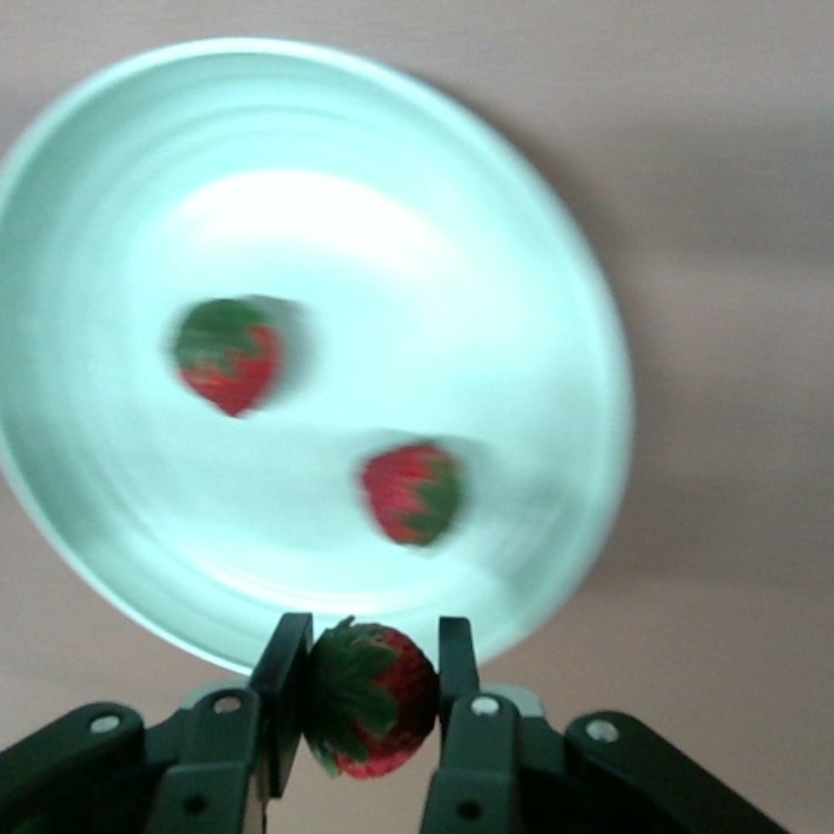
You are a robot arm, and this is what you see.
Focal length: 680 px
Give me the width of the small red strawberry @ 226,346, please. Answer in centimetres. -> 3.0
